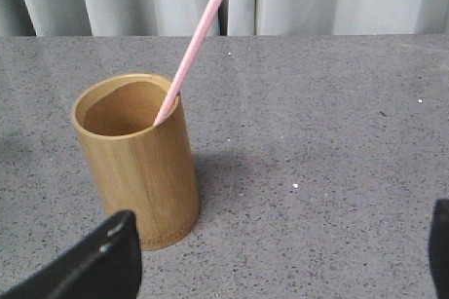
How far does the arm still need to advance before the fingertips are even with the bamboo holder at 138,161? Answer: About 21.3 cm.
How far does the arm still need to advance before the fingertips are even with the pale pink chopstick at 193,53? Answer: About 24.8 cm.
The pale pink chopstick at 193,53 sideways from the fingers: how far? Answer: Left 7.0 cm.
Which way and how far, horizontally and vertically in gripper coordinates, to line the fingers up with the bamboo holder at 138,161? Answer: Left 10.7 cm and down 8.5 cm.
